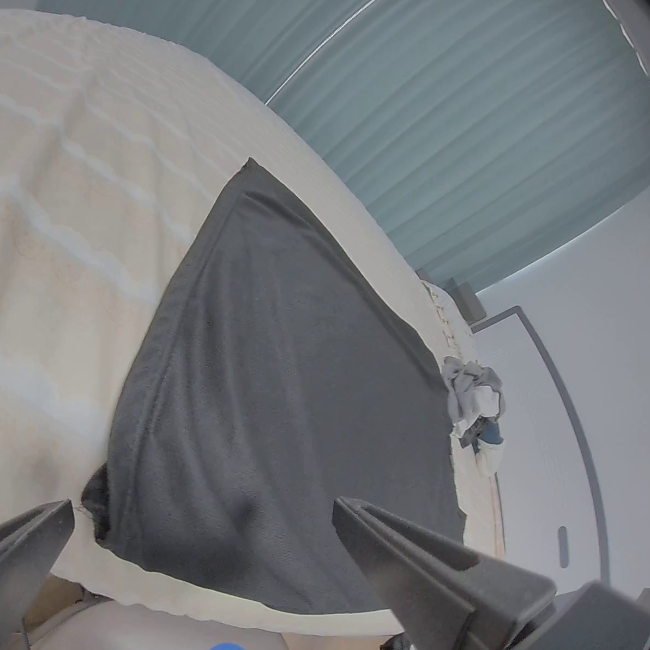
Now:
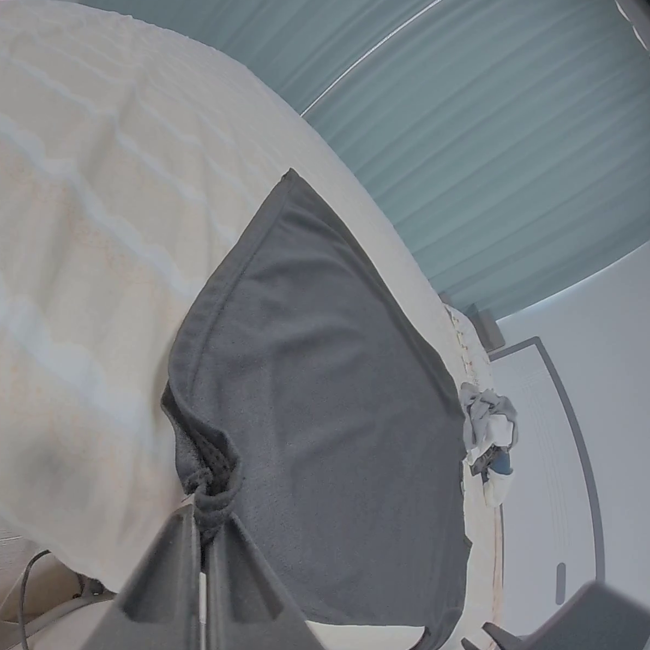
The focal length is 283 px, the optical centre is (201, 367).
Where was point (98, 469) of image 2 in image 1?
[58, 476]
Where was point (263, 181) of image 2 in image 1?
[219, 174]
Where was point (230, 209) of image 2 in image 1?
[184, 205]
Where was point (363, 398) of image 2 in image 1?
[334, 382]
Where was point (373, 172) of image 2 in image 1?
[342, 154]
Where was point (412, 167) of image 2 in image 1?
[380, 147]
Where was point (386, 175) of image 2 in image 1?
[355, 156]
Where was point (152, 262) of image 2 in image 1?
[100, 269]
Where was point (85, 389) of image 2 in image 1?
[38, 401]
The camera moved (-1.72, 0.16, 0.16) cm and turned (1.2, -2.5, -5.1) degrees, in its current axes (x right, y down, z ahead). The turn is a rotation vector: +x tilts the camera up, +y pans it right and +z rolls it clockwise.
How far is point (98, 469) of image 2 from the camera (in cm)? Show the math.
Match in image 1: (58, 476)
Lens distortion: too large to triangulate
Estimated depth ≈ 10.3 cm
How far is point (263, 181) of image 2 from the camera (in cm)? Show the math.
Match in image 1: (219, 174)
Lens distortion: too large to triangulate
Estimated depth ≈ 27.8 cm
